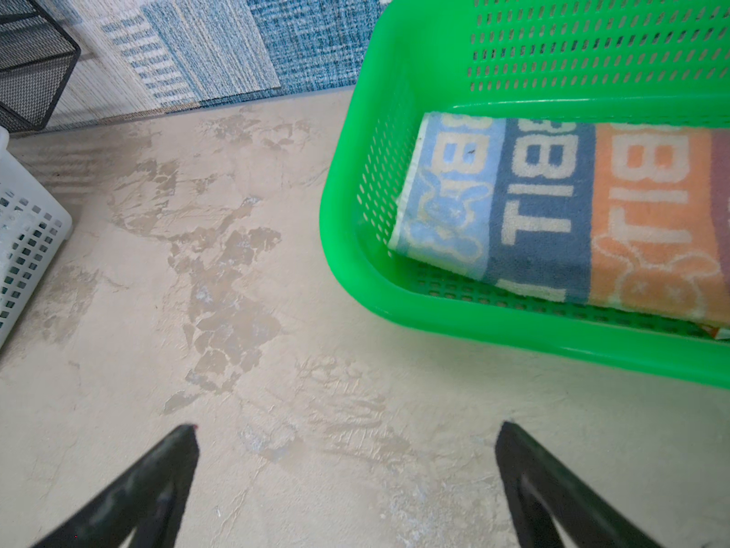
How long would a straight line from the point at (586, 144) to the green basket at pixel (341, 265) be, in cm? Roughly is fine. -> approximately 21 centimetres
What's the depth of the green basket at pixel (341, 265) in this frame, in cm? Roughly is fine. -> approximately 16 centimetres
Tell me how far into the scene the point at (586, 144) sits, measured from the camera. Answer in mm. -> approximately 234 millimetres
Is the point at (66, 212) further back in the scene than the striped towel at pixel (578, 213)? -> yes
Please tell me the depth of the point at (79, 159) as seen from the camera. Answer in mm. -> approximately 417 millimetres
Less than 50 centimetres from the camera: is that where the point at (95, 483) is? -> yes
